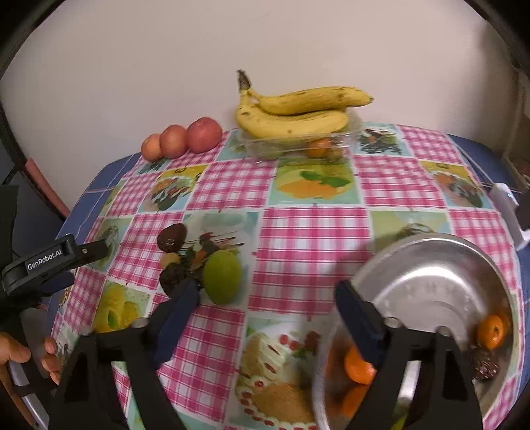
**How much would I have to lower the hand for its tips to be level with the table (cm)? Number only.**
6.6

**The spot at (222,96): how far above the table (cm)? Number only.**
7.2

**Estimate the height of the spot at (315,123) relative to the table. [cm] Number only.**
5.4

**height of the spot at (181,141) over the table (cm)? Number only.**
2.5

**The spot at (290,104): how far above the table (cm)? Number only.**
7.1

